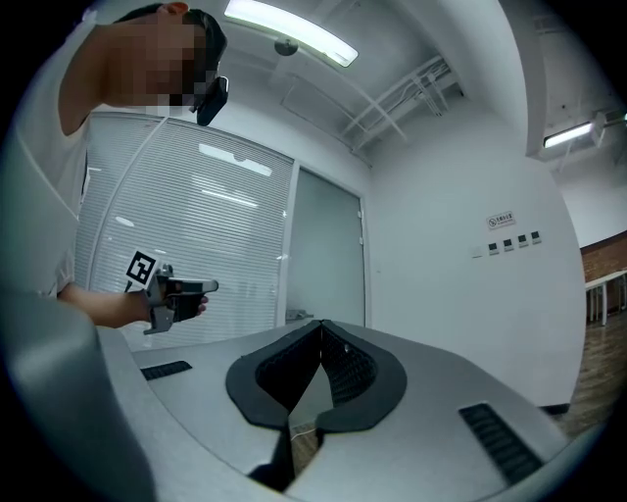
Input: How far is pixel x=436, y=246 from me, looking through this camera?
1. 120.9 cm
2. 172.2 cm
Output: 1. 120.9 cm
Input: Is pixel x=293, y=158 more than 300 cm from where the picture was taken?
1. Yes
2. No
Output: 2. No
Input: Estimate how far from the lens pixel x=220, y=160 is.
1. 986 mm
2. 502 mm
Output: 1. 986 mm
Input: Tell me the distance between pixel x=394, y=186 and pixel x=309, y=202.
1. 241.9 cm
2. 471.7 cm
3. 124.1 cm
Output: 3. 124.1 cm
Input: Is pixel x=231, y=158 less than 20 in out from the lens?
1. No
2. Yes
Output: 1. No
